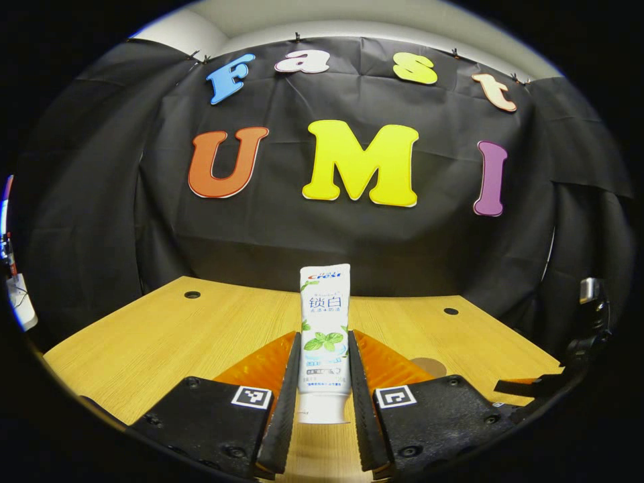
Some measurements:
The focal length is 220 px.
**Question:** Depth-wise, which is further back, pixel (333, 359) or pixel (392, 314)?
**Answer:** pixel (392, 314)

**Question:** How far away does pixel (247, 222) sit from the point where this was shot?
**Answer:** approx. 0.625 metres

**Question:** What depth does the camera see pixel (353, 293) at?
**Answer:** approx. 0.669 metres

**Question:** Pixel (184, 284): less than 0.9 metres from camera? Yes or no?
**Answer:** yes

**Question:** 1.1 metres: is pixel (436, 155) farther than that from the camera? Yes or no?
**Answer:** no

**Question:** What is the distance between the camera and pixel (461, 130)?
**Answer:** approx. 0.540 metres

